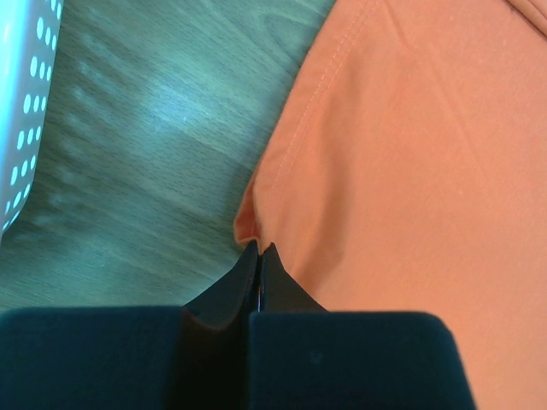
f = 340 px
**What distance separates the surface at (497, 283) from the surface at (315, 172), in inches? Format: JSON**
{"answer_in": 6.0}

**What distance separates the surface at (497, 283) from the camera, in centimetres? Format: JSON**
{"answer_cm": 22.1}

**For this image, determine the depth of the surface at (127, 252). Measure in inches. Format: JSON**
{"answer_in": 6.2}

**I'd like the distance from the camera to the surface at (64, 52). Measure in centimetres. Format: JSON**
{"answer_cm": 13.7}

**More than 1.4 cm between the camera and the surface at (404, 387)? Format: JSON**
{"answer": true}

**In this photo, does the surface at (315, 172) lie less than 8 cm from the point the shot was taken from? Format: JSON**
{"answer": false}

